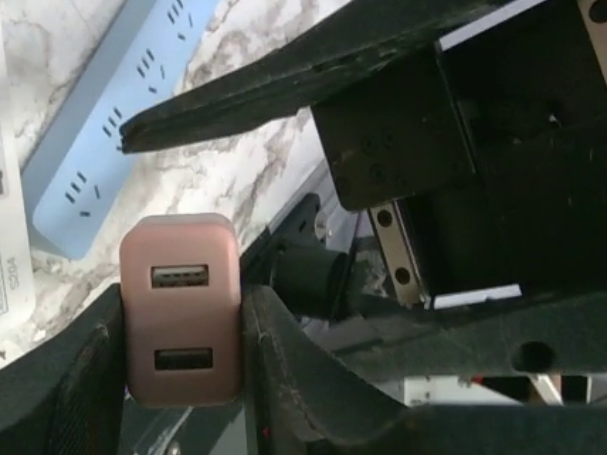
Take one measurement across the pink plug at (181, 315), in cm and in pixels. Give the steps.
Actual span ~ 4.1 cm
Opposite edges: (177, 216), (185, 406)
Span in pixels = sqrt((185 - 177)**2 + (406 - 216)**2) = 190 px
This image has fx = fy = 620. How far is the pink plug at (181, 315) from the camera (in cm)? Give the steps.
Depth = focal length * actual span / span in pixels = 620 * 4.1 / 190 = 13.4 cm
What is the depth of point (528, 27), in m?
0.163
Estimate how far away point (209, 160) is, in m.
0.459
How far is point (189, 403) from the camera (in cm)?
13.4
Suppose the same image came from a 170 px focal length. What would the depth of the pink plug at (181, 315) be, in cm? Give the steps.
Depth = focal length * actual span / span in pixels = 170 * 4.1 / 190 = 3.7 cm
